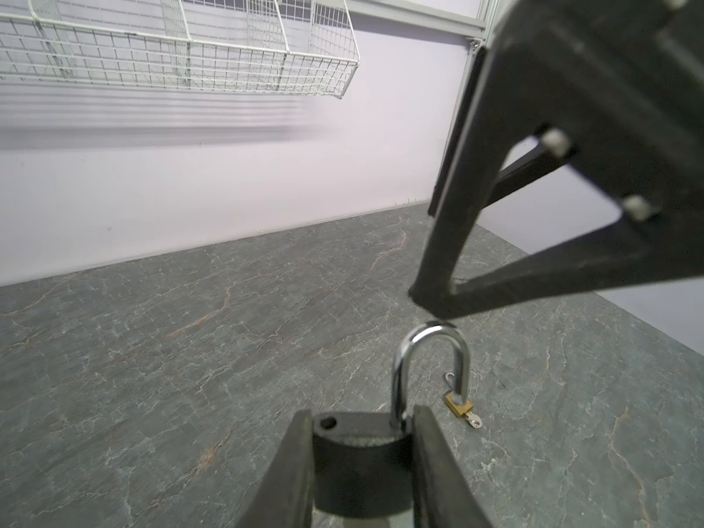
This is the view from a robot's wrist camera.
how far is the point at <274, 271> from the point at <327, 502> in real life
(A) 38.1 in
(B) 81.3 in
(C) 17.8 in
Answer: C
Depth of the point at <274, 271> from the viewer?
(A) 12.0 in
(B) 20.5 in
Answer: B
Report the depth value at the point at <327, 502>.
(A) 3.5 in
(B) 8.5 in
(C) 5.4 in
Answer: A
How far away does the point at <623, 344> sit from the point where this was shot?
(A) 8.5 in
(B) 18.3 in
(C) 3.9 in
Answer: B
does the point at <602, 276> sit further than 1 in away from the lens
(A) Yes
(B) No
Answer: A
